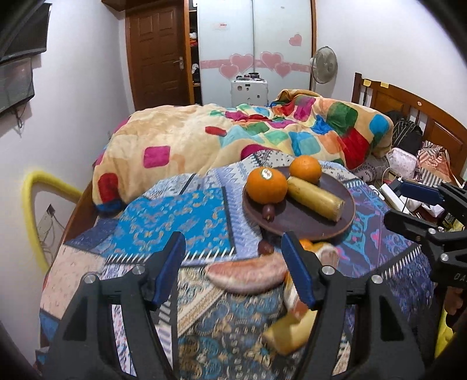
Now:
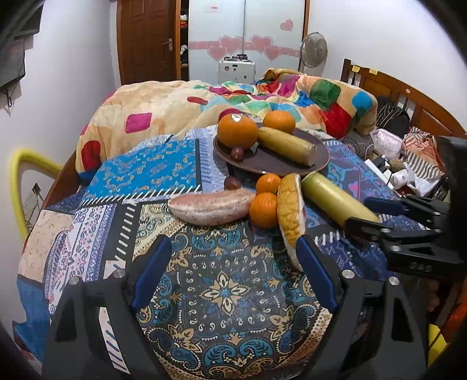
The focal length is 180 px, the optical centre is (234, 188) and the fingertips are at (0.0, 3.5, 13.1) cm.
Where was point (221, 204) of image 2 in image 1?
[259, 277]
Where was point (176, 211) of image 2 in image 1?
[215, 281]
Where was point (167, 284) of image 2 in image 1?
[214, 347]
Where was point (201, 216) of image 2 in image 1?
[241, 288]
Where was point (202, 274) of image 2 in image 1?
[245, 338]
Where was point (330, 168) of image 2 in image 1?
[354, 217]
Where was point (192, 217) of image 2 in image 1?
[232, 289]
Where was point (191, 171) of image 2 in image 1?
[222, 231]
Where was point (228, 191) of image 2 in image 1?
[262, 258]
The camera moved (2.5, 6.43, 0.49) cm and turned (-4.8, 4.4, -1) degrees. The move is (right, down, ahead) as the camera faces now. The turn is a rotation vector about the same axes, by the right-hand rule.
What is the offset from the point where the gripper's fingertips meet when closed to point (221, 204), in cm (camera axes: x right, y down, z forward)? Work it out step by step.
In image 1: (259, 277)
Lens distortion: too large to triangulate
Depth by eye ~ 17.8 cm
Right of the camera = (x - centre x) * depth / focal length = (221 - 234) * 17.8 / 180 = -1.3 cm
Down from the camera = (y - centre y) * depth / focal length = (204 - 188) * 17.8 / 180 = 1.6 cm
Offset = (right, down, depth) - fingertips = (-1.3, 1.6, 17.8) - (0.0, 3.5, 13.1) = (-1.3, -1.9, 4.7) cm
Between the fingers? no
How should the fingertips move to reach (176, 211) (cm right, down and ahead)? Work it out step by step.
In image 1: (215, 281)
Lens distortion: too large to triangulate
Depth by eye ~ 18.4 cm
Right of the camera ~ -6.2 cm
Down from the camera ~ 2.4 cm
Offset = (right, down, depth) - fingertips = (-6.2, 2.4, 18.4) - (0.0, 3.5, 13.1) = (-6.2, -1.1, 5.3) cm
Between the fingers? no
